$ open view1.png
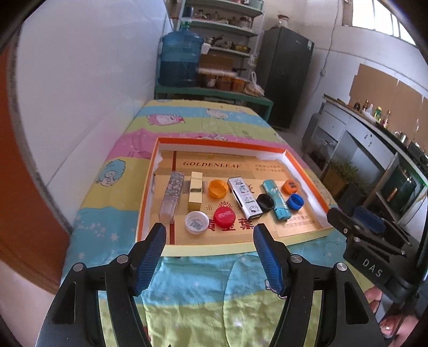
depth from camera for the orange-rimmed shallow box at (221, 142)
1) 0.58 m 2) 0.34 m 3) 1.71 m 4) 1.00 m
2) 0.34 m
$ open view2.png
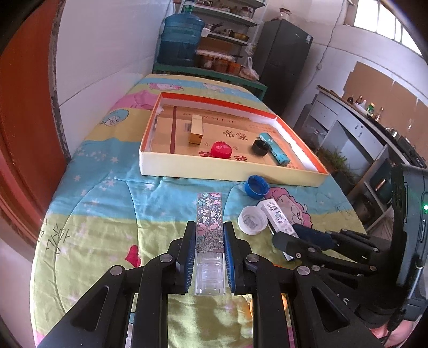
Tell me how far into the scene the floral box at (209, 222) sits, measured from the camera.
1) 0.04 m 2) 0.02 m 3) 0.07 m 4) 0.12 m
4) 0.12 m
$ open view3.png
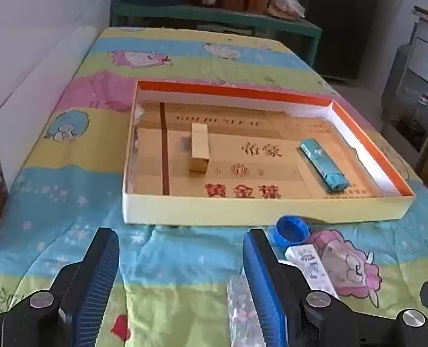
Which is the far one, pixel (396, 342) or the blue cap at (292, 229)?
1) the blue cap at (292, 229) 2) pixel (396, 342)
1) the blue cap at (292, 229)
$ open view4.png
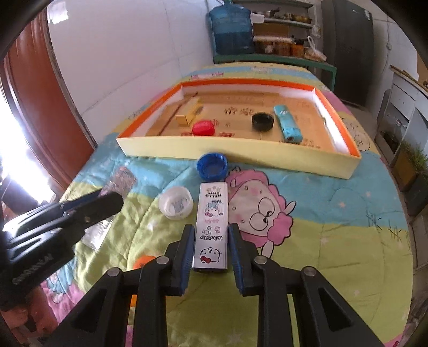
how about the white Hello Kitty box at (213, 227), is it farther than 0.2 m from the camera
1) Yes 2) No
2) No
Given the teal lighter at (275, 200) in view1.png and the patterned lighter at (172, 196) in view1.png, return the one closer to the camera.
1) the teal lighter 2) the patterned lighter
2) the patterned lighter
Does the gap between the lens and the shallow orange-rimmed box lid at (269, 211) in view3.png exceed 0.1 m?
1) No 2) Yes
2) Yes
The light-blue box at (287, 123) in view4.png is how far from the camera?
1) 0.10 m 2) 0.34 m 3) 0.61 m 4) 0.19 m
4) 0.19 m
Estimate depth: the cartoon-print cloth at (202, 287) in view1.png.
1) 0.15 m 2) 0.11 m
1) 0.15 m
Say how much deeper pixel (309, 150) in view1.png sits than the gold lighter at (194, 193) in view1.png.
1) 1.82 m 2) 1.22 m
2) 1.22 m
